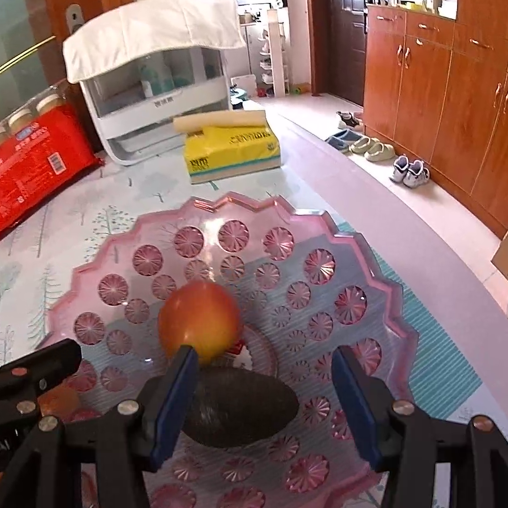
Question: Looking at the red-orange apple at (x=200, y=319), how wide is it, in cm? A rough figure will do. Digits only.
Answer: 6

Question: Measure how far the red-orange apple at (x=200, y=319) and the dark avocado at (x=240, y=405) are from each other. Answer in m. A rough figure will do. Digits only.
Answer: 0.06

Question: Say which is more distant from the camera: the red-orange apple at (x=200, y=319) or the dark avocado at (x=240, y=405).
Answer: red-orange apple

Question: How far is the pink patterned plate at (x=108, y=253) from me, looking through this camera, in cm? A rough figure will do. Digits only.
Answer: 24

